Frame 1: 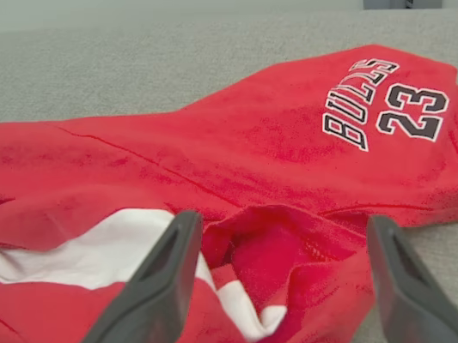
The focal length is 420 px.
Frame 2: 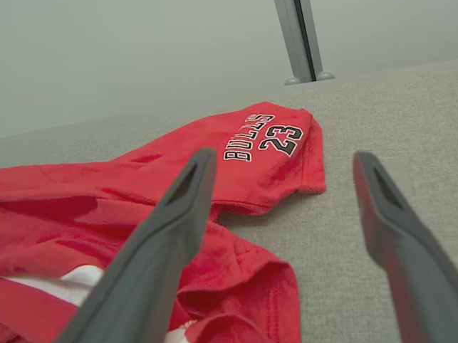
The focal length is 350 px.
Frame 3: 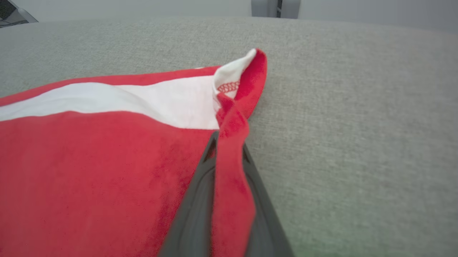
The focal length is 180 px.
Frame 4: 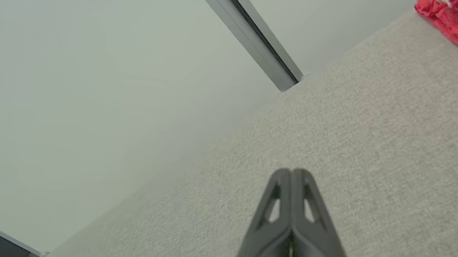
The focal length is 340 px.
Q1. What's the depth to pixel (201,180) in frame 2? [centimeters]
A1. About 9.4 centimeters.

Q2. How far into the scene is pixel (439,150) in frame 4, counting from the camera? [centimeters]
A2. About 19.1 centimeters.

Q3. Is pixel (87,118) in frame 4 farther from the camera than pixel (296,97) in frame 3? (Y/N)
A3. Y.

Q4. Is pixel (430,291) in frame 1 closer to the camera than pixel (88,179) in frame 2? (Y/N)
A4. Y.

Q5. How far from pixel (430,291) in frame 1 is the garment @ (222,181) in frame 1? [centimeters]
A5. About 13.4 centimeters.

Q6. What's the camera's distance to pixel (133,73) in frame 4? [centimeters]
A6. About 78.3 centimeters.

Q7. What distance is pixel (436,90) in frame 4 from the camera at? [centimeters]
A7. About 23.0 centimeters.

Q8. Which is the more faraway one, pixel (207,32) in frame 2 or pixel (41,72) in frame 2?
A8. Pixel (41,72) in frame 2.

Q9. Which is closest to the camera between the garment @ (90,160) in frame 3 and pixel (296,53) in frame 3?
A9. The garment @ (90,160) in frame 3.

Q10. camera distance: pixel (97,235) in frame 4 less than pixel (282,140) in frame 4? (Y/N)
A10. N.

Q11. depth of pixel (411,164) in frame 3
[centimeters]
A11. About 8.9 centimeters.

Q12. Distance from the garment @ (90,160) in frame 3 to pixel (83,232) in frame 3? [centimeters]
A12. About 3.6 centimeters.

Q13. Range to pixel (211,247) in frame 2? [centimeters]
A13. About 20.0 centimeters.

